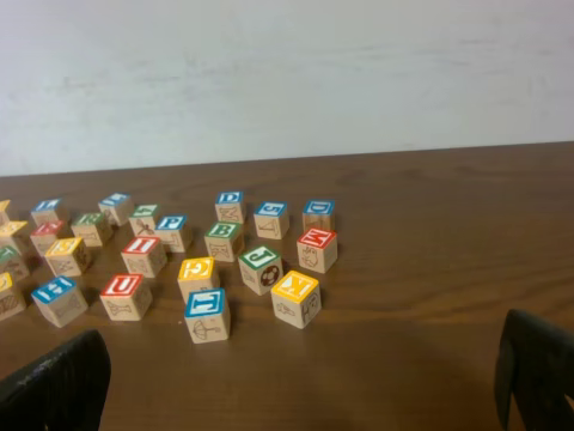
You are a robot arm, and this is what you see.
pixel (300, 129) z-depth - 60.2 centimeters
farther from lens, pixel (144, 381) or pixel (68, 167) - Pixel (68, 167)
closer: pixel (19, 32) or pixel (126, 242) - Pixel (126, 242)
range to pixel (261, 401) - 27.0 centimeters
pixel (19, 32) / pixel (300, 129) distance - 43.7 centimeters
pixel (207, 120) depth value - 60.9 centimeters
